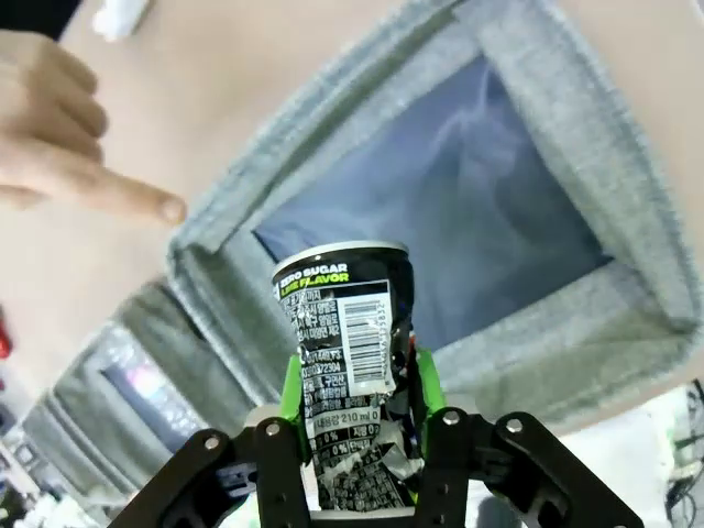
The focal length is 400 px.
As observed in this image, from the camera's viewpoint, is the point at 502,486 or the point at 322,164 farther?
the point at 322,164

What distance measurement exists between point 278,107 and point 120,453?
50.3 centimetres

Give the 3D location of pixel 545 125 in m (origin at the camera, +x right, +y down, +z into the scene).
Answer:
(0.092, -0.070, 0.164)

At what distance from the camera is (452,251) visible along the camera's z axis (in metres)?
0.262

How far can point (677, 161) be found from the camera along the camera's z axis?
0.190m

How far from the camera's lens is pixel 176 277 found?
266 millimetres

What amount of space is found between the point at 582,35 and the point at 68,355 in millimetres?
703

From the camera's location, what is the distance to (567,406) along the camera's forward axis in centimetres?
19.5

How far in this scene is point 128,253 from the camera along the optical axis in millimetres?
373

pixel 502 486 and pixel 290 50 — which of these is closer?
pixel 502 486

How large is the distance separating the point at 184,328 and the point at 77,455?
0.633 meters

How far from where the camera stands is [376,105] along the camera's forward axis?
0.232 metres

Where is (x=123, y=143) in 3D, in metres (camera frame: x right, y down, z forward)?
(-0.210, -0.123, 0.320)

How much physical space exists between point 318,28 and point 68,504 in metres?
2.273

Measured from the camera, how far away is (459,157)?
0.236 metres

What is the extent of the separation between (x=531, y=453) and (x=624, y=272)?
0.625 ft

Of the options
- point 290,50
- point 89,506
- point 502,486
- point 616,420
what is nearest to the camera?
point 502,486

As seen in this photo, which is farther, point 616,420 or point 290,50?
point 616,420

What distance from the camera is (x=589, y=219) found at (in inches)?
8.61

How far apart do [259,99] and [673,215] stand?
0.267m

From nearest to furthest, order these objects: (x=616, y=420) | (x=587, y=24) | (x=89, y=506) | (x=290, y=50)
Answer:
(x=587, y=24) → (x=290, y=50) → (x=616, y=420) → (x=89, y=506)

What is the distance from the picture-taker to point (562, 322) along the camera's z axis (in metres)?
0.247

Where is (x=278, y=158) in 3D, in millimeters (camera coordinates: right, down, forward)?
(-40, -66, 218)
